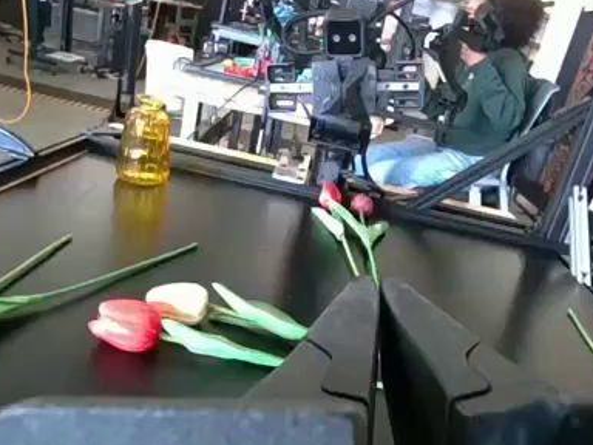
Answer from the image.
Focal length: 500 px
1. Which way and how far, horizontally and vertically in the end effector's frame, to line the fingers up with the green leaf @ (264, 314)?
To line the gripper up with the green leaf @ (264, 314) in its own frame, it should move 6.6 cm to the left and 15.2 cm down.
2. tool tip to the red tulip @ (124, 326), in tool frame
I'd say 15.7 cm to the left, 13.4 cm down and 20.1 cm forward.
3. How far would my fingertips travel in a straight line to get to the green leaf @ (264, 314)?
About 29.8 cm straight-line.
